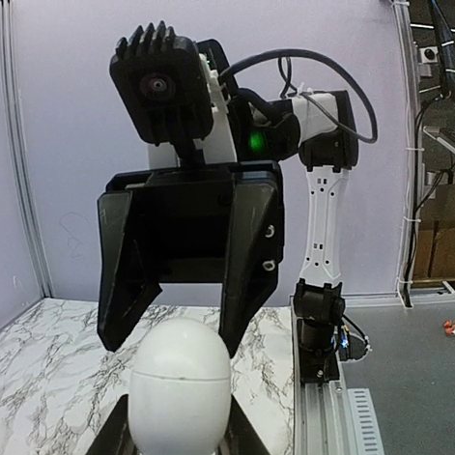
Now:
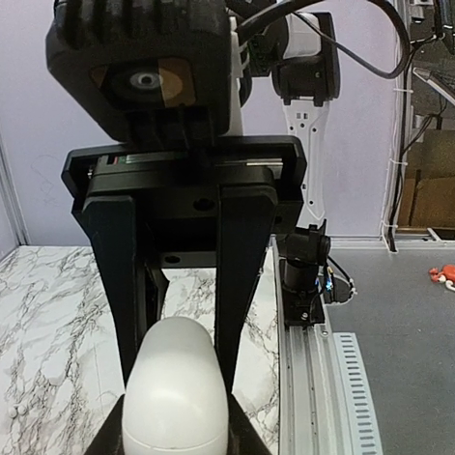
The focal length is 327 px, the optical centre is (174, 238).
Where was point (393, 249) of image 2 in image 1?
[408, 305]
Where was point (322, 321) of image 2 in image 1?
[336, 377]
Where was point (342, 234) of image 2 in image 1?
[358, 292]
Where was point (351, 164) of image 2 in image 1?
[366, 224]
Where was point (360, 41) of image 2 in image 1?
[373, 103]
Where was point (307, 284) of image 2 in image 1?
[323, 342]
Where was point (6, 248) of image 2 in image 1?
[31, 299]
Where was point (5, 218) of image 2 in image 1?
[31, 270]
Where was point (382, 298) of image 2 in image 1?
[396, 354]
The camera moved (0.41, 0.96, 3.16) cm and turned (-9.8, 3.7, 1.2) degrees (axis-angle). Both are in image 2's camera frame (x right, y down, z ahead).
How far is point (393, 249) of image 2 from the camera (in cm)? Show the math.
Same point in image 1: (408, 305)
Lens distortion: too large to triangulate
Depth by eye ≈ 64.0 cm
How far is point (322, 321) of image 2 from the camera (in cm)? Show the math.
Same point in image 1: (336, 377)
Lens distortion: too large to triangulate
Depth by eye ≈ 48.4 cm
